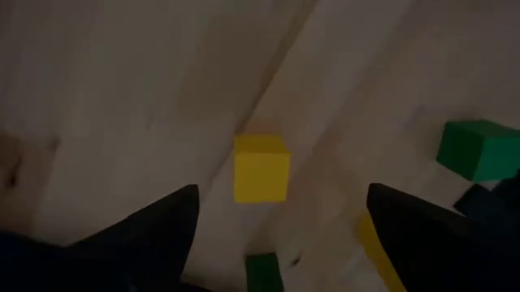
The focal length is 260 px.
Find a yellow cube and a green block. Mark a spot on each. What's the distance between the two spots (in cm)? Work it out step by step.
Yellow cube: pixel (262, 155), depth ≈ 13.5 cm
Green block: pixel (479, 150), depth ≈ 15.4 cm
Difference across the image ≈ 12.9 cm
Depth difference = 15.4 − 13.5 = 1.9 cm
Straight-line distance = √(difference across the image² + depth difference²) = √(12.9² + 1.9²) = 13.0 cm
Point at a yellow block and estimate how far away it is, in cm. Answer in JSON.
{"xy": [367, 234], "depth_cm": 19.2}
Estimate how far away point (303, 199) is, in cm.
18.7
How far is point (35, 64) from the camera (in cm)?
13.3
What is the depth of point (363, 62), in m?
0.15
